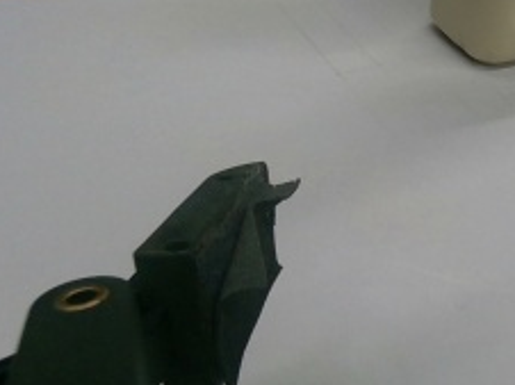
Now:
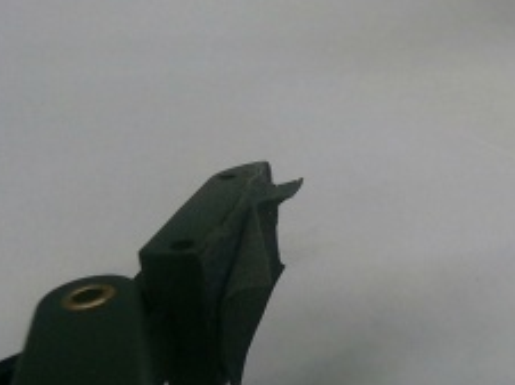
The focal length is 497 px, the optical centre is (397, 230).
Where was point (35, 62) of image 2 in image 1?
[26, 268]
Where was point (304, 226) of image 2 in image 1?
out of view
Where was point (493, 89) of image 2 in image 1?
[425, 207]
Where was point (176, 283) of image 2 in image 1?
on the gripper
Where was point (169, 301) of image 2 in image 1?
on the gripper
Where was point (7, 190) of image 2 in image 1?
out of view
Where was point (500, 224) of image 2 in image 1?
[433, 349]
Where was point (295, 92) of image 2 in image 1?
hidden
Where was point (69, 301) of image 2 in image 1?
on the gripper
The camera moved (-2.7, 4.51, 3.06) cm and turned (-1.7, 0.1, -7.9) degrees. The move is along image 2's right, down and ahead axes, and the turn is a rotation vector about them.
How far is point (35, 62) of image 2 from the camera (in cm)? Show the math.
In image 1: (26, 268)
Lens distortion: small
Corrected for the turn = (26, 268) rotated by (1.7, -0.1, 7.9) degrees = (24, 202)
Shift in y = 202 − 62 = 140 px
Pixels from centre = 202 − 230 = -28 px
Depth = (focal length × move down − pixels from centre × move ahead) / shift = (497 × 4.51 − (-28) × 3.06) / 140 = (2241.47 − (-85.68)) / 140 = 2327.15 / 140 = 16.6 cm
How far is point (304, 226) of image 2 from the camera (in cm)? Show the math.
In image 1: out of view, so can't triangulate
Depth ≈ 14.9 cm
